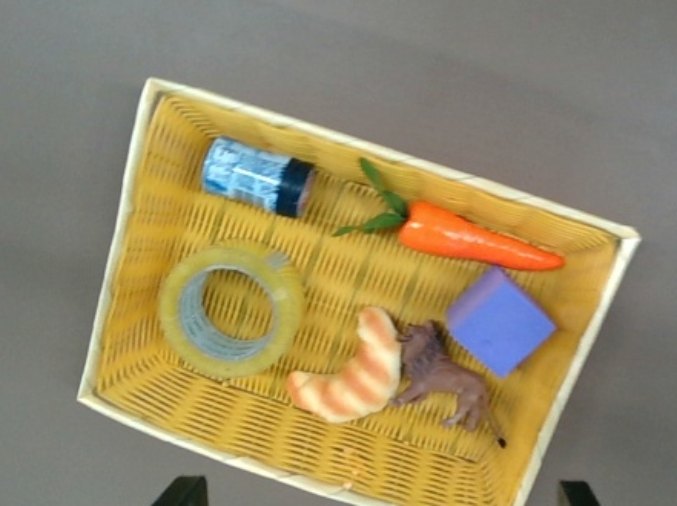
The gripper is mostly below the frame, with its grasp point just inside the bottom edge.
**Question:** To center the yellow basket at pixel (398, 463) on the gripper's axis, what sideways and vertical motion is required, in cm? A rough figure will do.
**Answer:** 1 to the left, 15 down

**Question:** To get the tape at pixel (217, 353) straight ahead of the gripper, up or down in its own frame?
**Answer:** down

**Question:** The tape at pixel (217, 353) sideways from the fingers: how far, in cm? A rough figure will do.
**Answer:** 16 to the left

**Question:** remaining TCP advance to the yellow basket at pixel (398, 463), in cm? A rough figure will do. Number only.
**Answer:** 37

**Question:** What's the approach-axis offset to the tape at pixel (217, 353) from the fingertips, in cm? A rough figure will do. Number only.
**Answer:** 34

